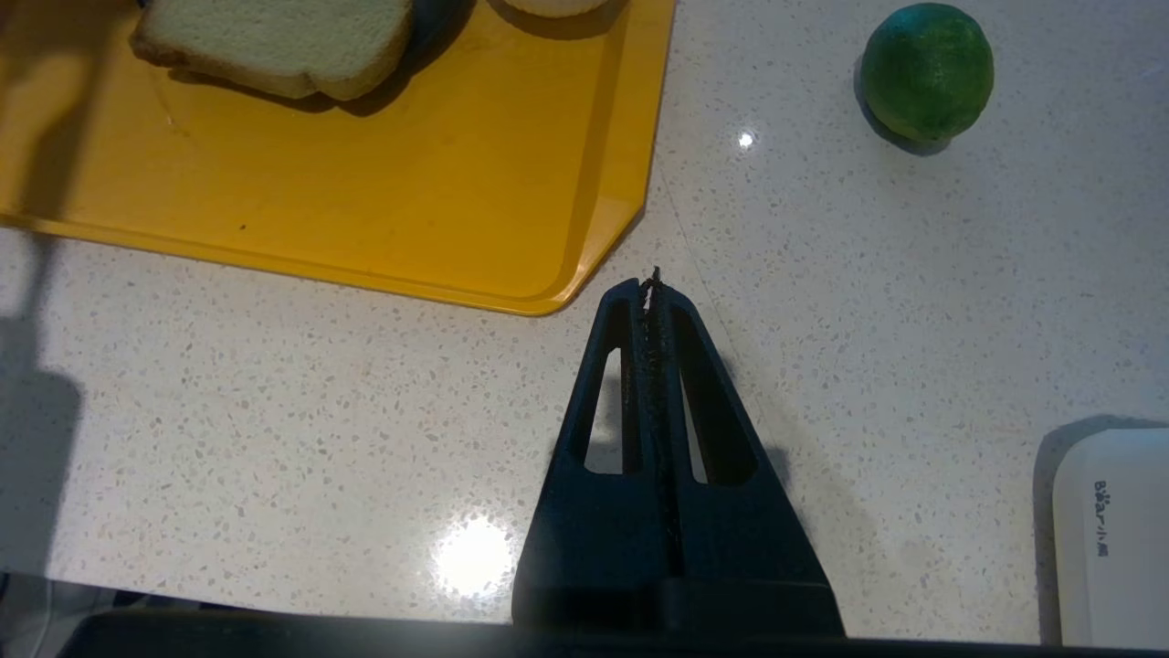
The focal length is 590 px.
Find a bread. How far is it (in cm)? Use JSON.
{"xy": [294, 48], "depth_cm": 30.8}
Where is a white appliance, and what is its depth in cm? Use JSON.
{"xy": [1110, 494], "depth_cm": 26.0}
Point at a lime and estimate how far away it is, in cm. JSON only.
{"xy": [927, 65], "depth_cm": 31.1}
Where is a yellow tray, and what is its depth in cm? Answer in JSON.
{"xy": [448, 190], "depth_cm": 32.9}
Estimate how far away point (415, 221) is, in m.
0.323
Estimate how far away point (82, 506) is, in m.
0.284
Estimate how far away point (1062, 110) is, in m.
0.365
